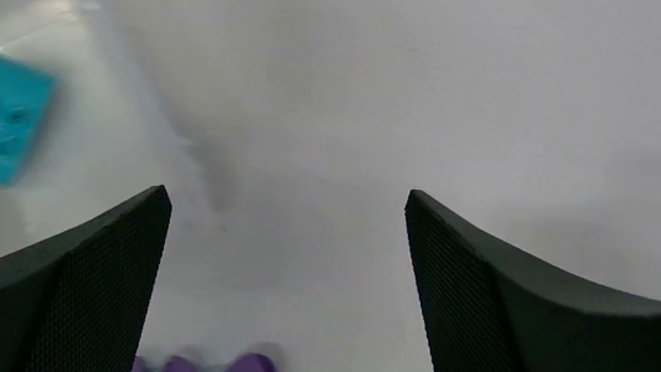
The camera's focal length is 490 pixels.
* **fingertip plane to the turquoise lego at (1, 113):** 7.8 cm
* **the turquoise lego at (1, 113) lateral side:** left
